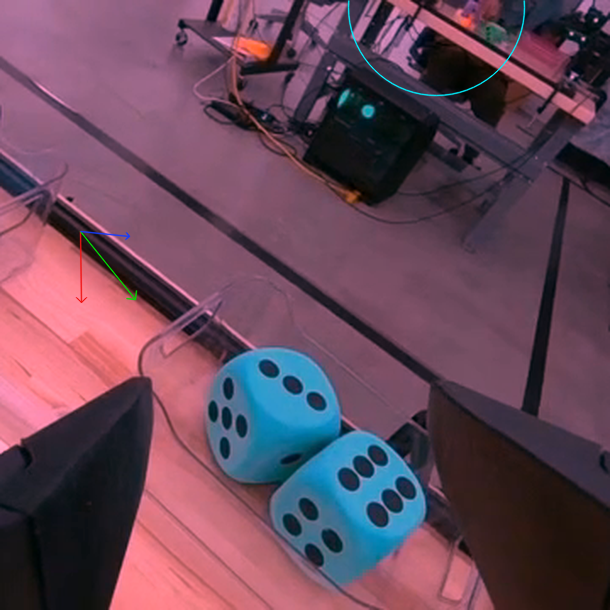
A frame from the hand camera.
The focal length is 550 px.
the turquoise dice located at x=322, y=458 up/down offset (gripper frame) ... 7 inches down
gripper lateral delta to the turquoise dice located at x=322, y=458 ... 2 inches to the right
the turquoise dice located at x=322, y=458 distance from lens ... 15 inches
